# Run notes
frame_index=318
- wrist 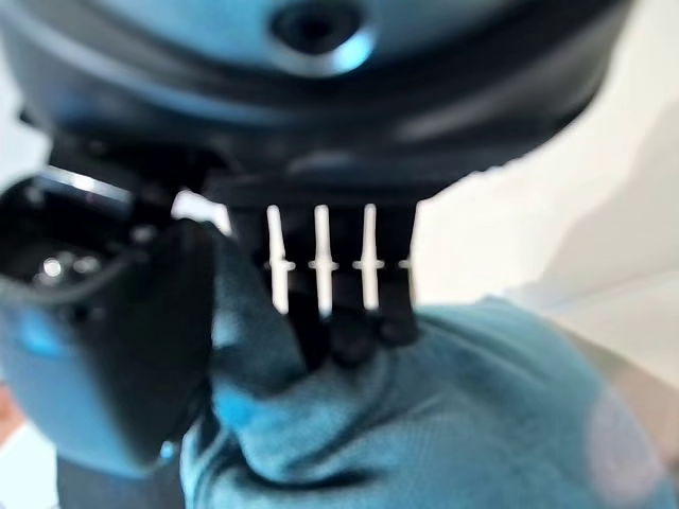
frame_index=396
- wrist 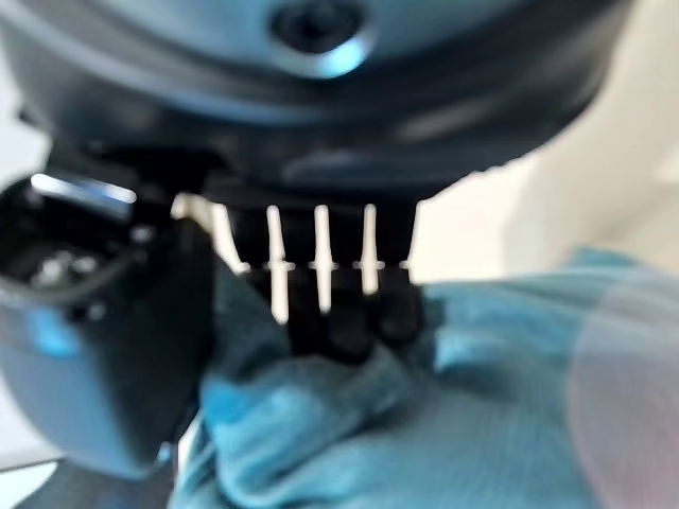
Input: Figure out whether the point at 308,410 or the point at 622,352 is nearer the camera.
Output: The point at 308,410.
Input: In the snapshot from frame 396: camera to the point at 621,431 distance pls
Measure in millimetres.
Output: Roughly 119 mm.
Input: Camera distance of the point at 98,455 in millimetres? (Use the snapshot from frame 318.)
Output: Roughly 75 mm.
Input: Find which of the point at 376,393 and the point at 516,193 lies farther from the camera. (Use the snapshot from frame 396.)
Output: The point at 516,193.
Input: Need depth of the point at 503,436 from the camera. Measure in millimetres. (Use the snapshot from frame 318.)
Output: Roughly 109 mm.
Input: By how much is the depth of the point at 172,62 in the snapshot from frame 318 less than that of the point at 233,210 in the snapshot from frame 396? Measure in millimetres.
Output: 66 mm.
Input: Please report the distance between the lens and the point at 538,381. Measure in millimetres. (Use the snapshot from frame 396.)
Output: Roughly 128 mm.
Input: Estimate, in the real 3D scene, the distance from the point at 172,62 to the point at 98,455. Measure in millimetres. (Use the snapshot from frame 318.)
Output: Roughly 86 mm.
